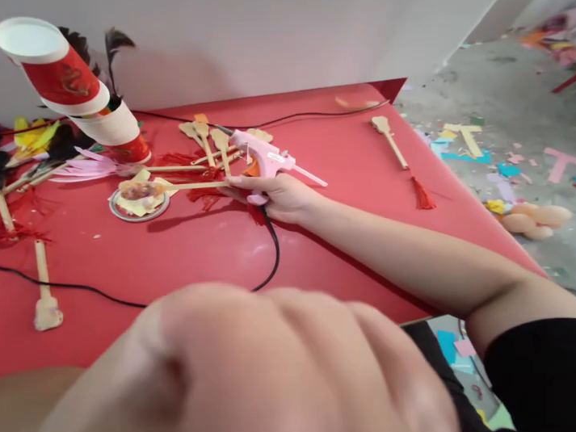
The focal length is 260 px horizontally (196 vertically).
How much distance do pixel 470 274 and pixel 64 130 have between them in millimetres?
626

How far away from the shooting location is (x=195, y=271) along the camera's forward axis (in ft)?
1.140

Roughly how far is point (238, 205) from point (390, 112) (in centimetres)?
39.8

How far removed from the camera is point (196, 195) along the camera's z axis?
405mm

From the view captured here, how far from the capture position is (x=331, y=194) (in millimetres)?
445

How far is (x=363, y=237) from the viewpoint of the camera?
33.4 centimetres

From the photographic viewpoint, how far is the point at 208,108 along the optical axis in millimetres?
524

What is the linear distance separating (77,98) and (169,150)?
7.23 inches

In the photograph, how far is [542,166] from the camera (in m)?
1.580

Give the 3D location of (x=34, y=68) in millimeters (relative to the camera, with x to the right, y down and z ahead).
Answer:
(-235, -181, 230)

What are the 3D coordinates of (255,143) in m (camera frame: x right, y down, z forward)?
(-0.046, -0.130, 0.359)

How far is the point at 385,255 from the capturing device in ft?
1.070

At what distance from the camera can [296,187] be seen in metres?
0.344

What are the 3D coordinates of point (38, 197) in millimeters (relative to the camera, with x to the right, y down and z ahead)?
(-402, -40, 388)

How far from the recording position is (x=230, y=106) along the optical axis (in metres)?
0.534

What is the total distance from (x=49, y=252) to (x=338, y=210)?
41.1 centimetres
